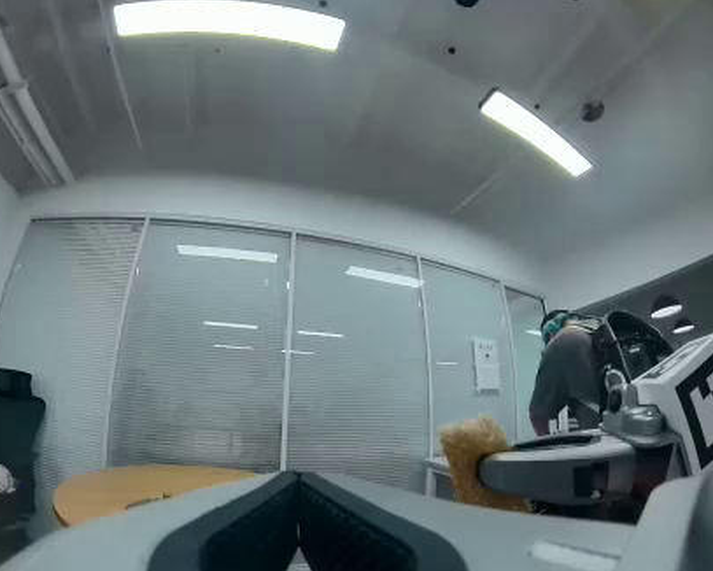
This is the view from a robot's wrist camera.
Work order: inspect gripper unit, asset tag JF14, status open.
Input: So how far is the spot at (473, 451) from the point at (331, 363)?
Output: A straight line from the spot at (473, 451) to the point at (331, 363) would be 5.2 ft long.
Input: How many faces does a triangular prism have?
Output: Five faces
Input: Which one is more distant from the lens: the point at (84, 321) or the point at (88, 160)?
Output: Ranking the point at (84, 321) and the point at (88, 160) by depth, the farther comes out as the point at (88, 160).
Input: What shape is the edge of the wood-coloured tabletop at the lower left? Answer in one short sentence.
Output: The tabletop has a rounded, curved edge.
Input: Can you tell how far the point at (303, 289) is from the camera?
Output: Judging by eye, the point at (303, 289) is 6.0 ft from the camera.
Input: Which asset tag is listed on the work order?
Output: JF14
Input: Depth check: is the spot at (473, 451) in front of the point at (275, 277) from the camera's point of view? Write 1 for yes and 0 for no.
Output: 1
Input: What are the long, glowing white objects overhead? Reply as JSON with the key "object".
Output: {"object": "ceiling lights"}
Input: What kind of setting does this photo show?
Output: An indoor office-like room
